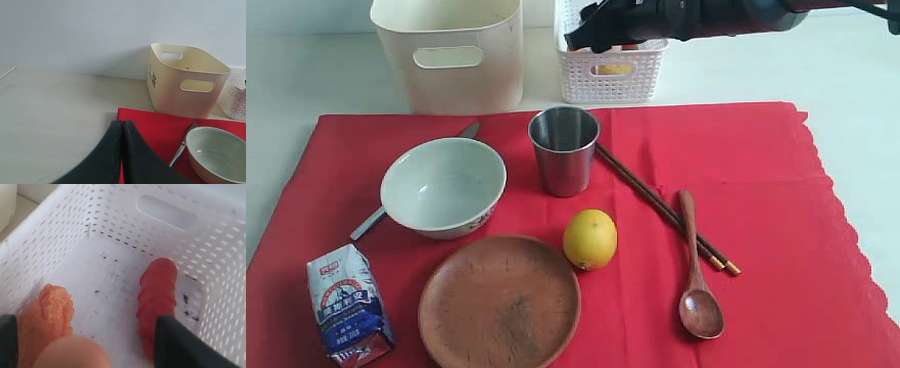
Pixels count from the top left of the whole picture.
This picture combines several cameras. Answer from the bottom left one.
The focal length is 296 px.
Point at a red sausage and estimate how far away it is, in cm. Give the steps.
Position in the image: (157, 296)
Edge pixels: (138, 308), (174, 310)
Apparent span = sqrt((174 - 138)^2 + (310 - 308)^2) = 36 px
Real span: about 2.7 cm
Depth = focal length * real span / apparent span = 296 * 2.7 / 36 = 22.2 cm
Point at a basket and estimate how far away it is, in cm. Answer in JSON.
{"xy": [176, 218], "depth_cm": 24.6}
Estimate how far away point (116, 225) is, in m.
0.277
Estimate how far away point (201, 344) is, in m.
0.093
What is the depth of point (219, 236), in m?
0.236
